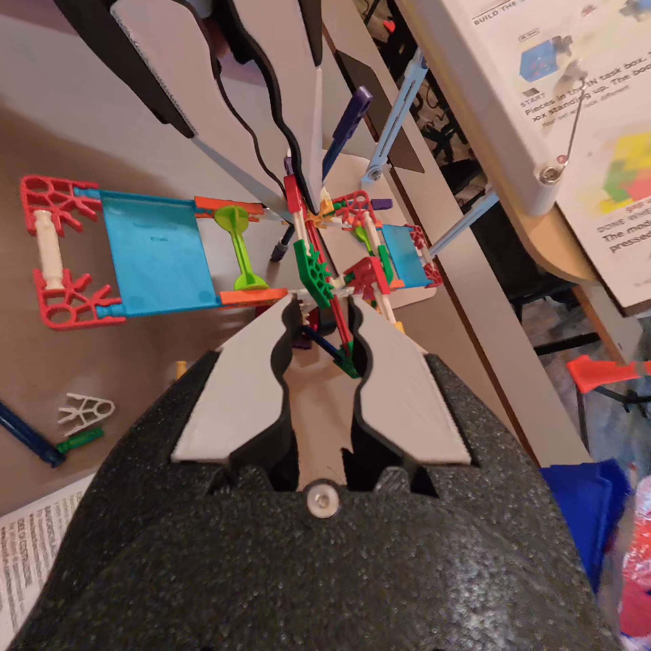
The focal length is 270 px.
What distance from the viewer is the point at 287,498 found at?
0.052 metres

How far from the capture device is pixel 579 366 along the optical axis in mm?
2523

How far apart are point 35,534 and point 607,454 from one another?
3.550 meters

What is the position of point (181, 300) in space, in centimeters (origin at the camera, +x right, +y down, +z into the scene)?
(-6.5, -1.1, 12.3)

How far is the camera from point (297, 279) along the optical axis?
0.869 feet

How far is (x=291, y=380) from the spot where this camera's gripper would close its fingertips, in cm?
9.8

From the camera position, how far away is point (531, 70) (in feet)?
0.632

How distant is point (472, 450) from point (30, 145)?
0.304m

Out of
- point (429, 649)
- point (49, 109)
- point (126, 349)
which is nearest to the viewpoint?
point (429, 649)

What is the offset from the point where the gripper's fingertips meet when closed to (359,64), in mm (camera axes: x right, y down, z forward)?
(65, -481, 367)

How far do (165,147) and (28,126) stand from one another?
84 millimetres

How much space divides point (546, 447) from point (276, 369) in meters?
0.475

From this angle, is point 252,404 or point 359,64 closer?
point 252,404

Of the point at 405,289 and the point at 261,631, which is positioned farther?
the point at 405,289

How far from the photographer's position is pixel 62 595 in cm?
4.3

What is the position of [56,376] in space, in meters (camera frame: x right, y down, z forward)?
(-0.150, 0.028, 0.152)

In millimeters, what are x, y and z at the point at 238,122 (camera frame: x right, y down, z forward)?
(-39, -90, 122)

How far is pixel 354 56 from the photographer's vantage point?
519mm

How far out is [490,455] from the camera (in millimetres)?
64

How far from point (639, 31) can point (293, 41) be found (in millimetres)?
244

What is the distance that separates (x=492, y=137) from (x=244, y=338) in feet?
0.704

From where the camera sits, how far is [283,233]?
27.5cm

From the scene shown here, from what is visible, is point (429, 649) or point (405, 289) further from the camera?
point (405, 289)

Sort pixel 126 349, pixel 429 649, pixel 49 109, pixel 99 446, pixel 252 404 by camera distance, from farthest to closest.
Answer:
pixel 49 109
pixel 126 349
pixel 99 446
pixel 252 404
pixel 429 649

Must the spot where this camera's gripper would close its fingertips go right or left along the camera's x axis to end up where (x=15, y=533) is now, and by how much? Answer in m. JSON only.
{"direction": "left", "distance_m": 0.135}

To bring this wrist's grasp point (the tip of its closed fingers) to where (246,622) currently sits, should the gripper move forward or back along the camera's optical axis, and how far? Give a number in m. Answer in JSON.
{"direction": "back", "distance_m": 0.114}

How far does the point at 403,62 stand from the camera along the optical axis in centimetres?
210.7
